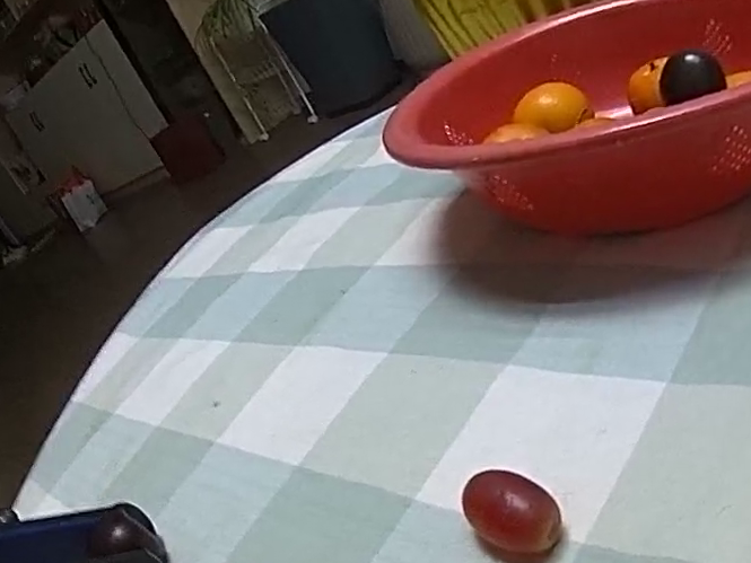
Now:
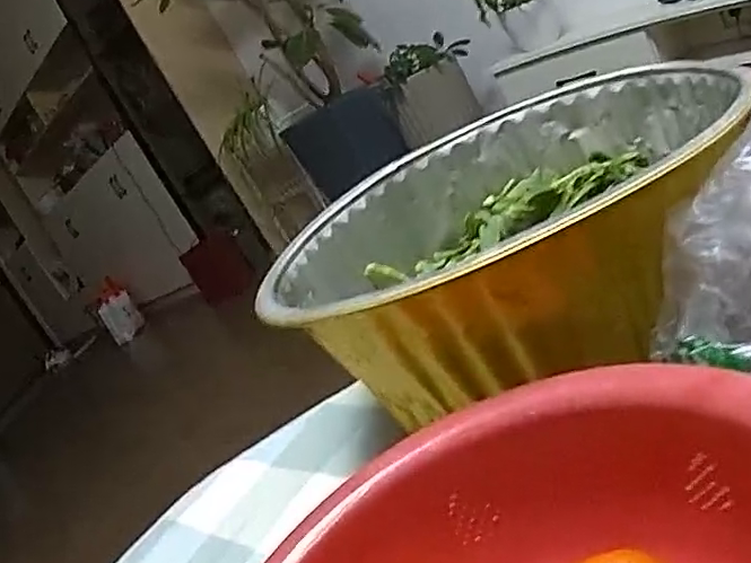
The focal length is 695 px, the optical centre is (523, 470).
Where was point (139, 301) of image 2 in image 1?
[103, 190]
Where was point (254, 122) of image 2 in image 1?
[233, 6]
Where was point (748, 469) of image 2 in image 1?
[740, 19]
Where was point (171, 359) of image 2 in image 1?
[139, 235]
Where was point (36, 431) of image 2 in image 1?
out of view
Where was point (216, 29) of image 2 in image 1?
out of view
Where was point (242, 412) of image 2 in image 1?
hidden
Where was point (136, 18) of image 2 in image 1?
out of view
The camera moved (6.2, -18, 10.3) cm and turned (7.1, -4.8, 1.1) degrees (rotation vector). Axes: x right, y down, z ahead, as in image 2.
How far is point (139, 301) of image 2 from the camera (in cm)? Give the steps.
Match in image 1: (103, 190)
Lens distortion: too large to triangulate
Estimated depth ≈ 371.8 cm
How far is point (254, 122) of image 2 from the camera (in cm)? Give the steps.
Match in image 1: (233, 6)
Lens distortion: too large to triangulate
Estimated depth ≈ 241.9 cm
